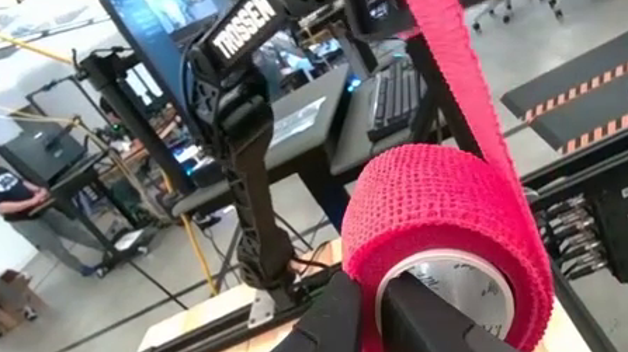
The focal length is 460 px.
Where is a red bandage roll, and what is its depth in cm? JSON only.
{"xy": [434, 205], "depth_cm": 9.7}
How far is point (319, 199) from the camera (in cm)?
108.4
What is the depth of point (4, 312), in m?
4.156
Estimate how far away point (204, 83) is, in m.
0.438
